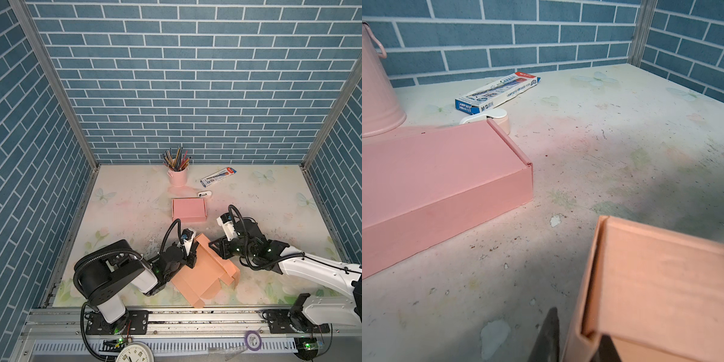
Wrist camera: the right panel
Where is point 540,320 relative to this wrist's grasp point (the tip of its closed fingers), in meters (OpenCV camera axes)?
(-0.014, 0.035, 0.051)

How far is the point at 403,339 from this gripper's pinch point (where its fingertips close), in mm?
119

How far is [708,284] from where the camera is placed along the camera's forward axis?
0.194ft

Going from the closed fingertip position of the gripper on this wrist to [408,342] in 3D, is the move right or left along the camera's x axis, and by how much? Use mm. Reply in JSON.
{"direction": "left", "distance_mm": 98}

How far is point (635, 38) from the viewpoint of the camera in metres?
0.678

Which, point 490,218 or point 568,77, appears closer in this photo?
point 490,218

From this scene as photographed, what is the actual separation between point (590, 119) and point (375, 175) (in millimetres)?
302

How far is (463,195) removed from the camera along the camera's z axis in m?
0.177

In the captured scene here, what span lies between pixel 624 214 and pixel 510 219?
12.0 centimetres

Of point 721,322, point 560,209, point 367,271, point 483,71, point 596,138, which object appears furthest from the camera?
point 483,71

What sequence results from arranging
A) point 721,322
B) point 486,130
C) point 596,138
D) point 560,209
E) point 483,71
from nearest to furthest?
1. point 721,322
2. point 560,209
3. point 486,130
4. point 596,138
5. point 483,71

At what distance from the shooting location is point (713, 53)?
0.511 metres

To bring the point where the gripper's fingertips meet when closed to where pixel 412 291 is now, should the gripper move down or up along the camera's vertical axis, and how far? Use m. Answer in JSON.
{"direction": "down", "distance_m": 0.019}

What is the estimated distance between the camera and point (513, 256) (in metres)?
0.177

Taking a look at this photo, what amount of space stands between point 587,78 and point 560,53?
0.114m

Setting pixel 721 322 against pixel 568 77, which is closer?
pixel 721 322

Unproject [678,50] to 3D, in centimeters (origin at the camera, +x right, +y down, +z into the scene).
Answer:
(41.2, -36.8, 59.2)

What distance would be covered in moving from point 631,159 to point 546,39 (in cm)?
42.6

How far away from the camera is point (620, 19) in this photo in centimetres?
62.6

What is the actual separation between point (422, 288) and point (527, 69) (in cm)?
53.9

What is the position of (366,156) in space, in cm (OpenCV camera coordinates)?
(-15.2, -1.9, 20.6)

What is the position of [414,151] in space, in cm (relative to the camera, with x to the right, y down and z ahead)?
(-11.8, -2.5, 21.3)

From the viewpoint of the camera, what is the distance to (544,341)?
0.070 meters

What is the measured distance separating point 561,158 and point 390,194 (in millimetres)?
181

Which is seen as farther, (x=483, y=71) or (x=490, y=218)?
(x=483, y=71)

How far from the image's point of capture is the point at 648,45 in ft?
2.202

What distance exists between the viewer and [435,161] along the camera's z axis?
0.664 ft
